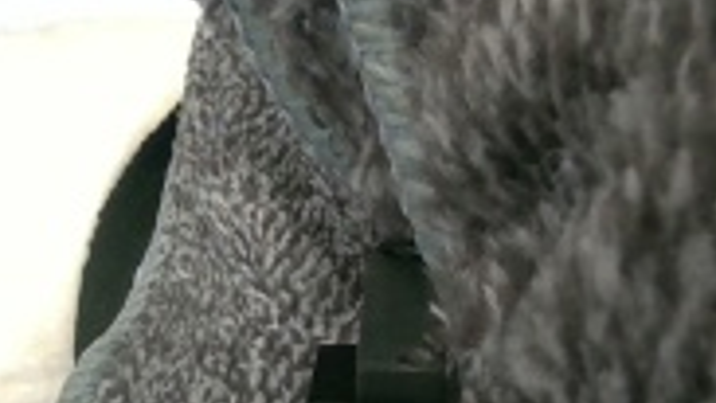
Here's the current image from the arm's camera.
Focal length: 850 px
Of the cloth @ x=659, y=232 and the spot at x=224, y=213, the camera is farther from the spot at x=224, y=213.
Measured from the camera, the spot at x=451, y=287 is 8.0 centimetres away.
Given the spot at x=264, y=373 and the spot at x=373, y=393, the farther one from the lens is the spot at x=264, y=373.
